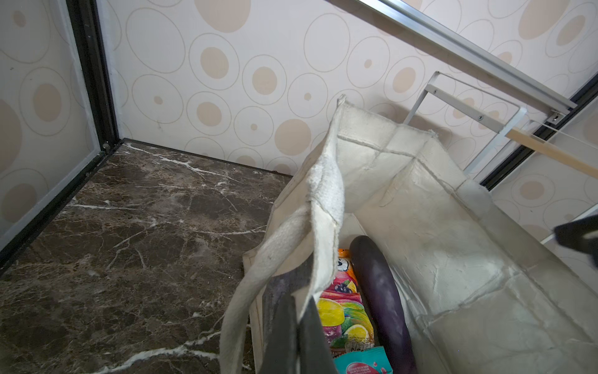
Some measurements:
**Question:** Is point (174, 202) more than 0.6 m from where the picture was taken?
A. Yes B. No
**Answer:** B

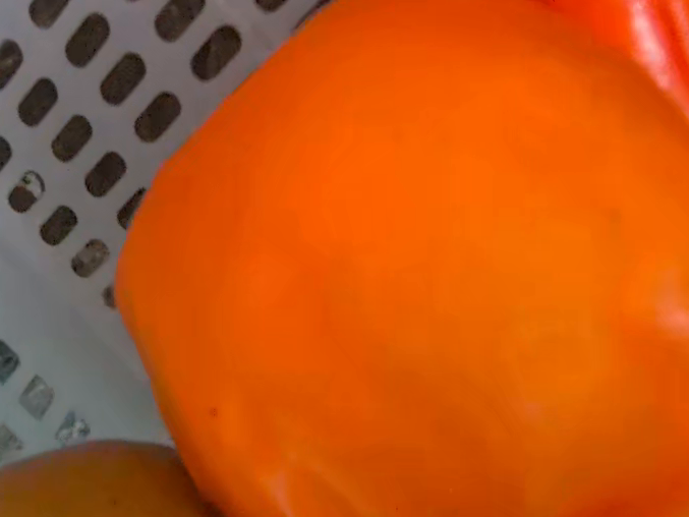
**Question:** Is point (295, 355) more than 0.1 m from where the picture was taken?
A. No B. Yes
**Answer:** A

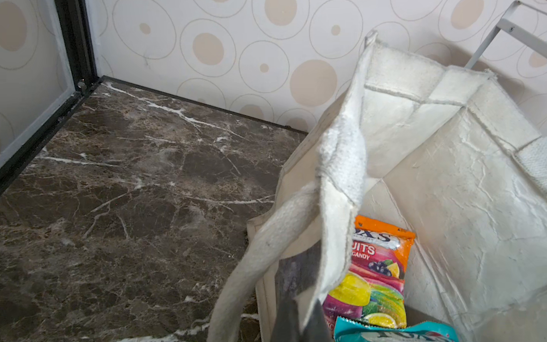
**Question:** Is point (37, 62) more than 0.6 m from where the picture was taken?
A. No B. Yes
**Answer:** A

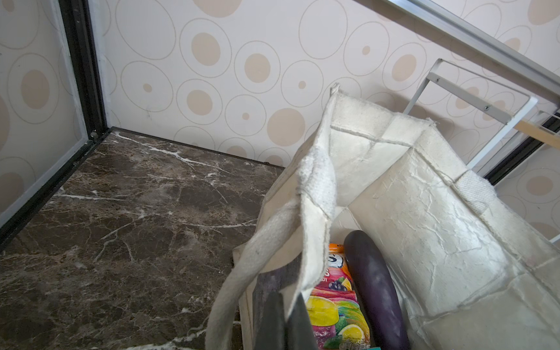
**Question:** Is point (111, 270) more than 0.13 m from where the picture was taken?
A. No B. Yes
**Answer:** B

